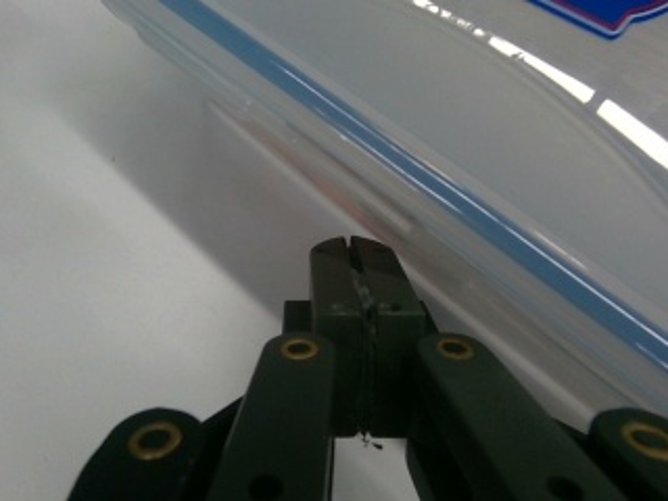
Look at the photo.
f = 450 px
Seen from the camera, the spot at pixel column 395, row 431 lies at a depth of 8 cm.
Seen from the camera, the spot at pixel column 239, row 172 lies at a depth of 15 cm.
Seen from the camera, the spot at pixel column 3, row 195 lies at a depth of 14 cm.
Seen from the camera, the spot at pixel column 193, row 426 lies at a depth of 6 cm.
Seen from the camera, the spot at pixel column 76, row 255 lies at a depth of 13 cm.
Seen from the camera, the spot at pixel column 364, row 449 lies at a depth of 9 cm.
